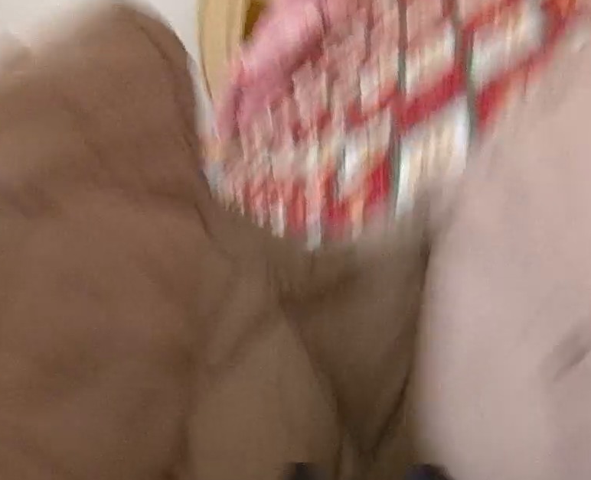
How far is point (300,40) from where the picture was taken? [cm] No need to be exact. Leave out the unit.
121

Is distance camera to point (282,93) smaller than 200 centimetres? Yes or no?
Yes

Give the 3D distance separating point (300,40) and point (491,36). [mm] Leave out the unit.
936

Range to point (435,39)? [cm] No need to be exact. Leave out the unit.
48

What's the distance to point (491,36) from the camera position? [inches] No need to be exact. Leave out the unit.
14

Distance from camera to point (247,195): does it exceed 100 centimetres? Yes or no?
No

